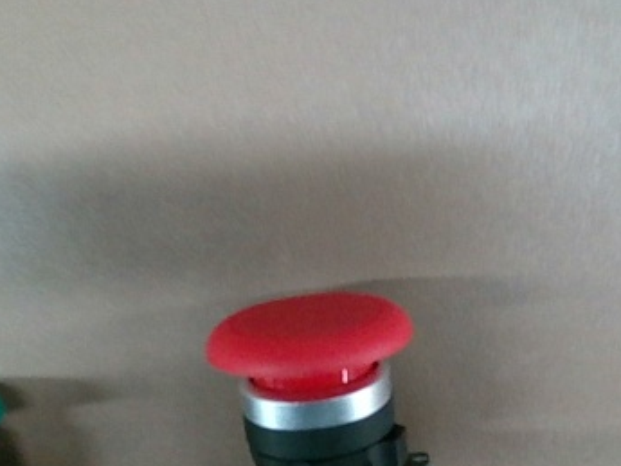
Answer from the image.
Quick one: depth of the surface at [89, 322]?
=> 17.0 cm
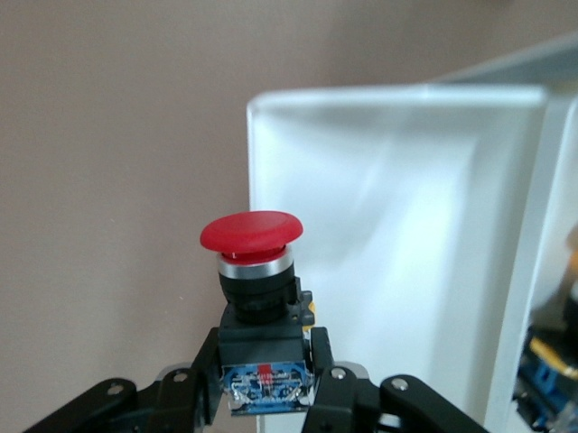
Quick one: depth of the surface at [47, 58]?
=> 31.0 cm
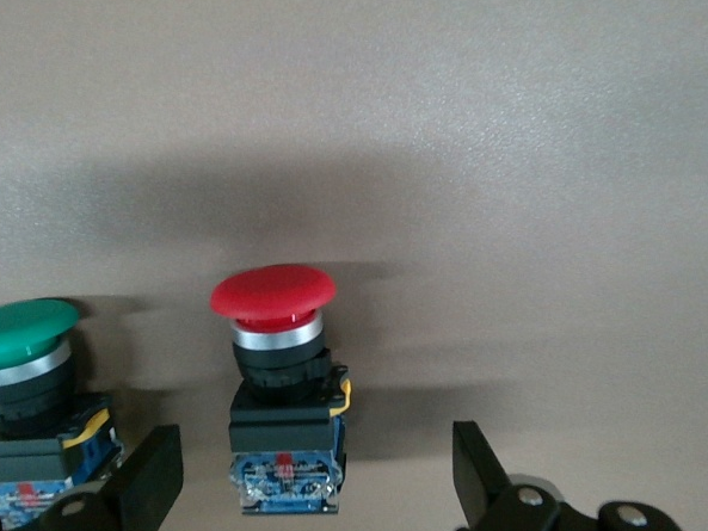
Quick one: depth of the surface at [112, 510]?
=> 10.9 cm
